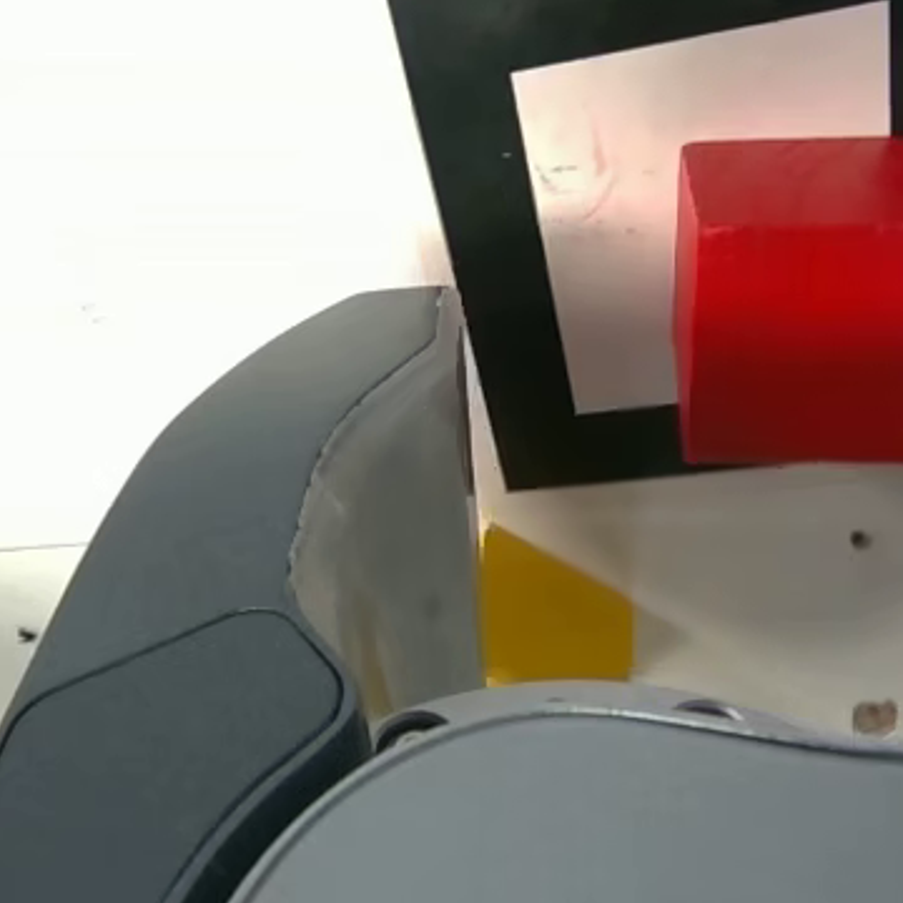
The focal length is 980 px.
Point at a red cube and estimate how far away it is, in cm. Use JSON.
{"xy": [834, 259], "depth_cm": 13.7}
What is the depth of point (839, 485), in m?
0.20
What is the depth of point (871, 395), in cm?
14.7
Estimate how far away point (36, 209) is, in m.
0.20
